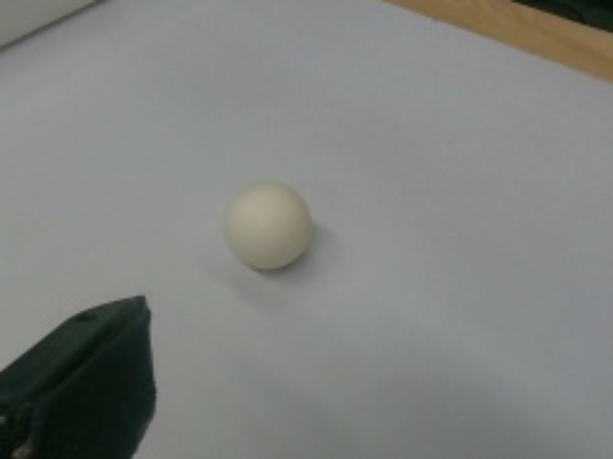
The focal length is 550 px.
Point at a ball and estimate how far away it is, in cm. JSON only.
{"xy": [267, 226], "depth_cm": 23.4}
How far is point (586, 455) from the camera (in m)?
0.209
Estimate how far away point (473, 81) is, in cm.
35.1
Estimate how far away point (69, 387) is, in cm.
6.6
